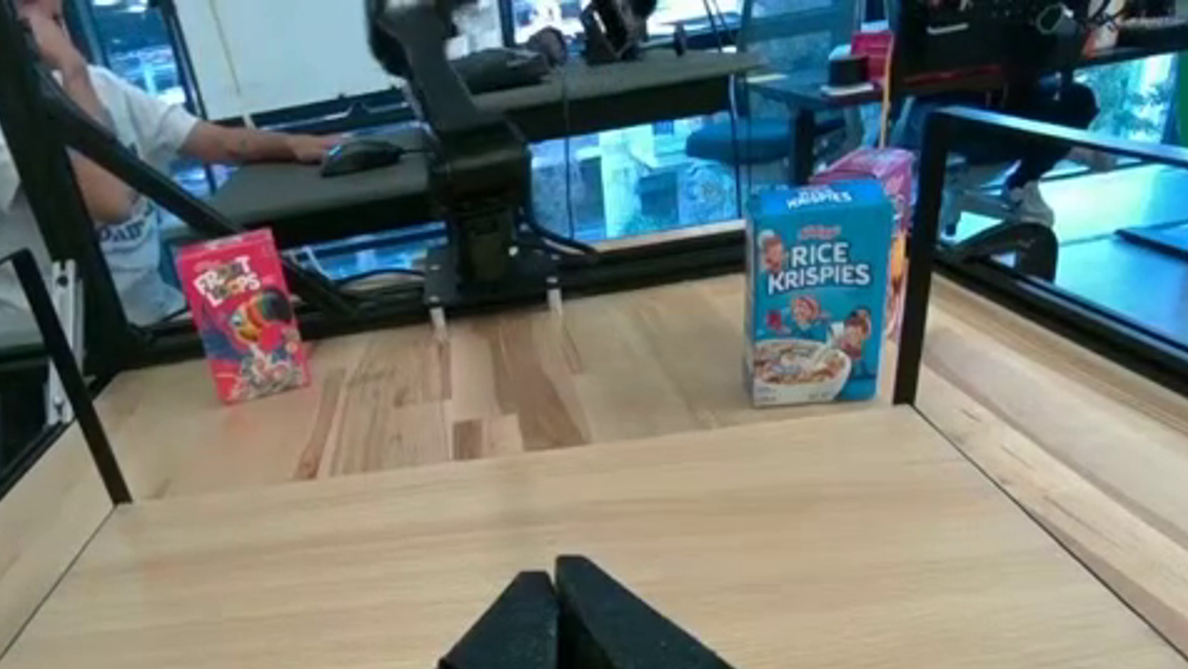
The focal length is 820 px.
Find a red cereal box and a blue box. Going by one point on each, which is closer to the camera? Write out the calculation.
Red cereal box: at (230, 270), depth ≈ 60.8 cm
Blue box: at (819, 228), depth ≈ 45.0 cm
Depths: 45.0 < 60.8
Closer to the camera: blue box
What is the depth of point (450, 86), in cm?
70.4
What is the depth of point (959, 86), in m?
2.136
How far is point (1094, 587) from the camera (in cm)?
26.6
